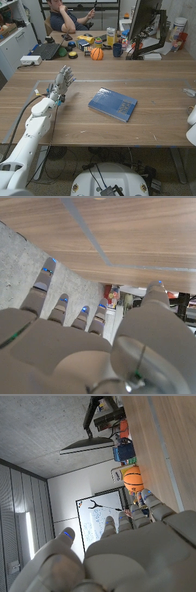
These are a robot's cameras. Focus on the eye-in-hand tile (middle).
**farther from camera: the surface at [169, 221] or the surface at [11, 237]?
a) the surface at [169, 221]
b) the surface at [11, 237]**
b)

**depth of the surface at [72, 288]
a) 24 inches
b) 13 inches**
a)

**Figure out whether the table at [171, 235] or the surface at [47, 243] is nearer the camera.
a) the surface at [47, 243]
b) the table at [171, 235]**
b)

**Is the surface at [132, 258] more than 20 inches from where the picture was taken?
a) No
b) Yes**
a)

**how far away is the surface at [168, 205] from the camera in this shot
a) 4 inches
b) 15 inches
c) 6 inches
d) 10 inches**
c)

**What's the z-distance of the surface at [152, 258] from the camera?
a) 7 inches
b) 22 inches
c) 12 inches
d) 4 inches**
c)

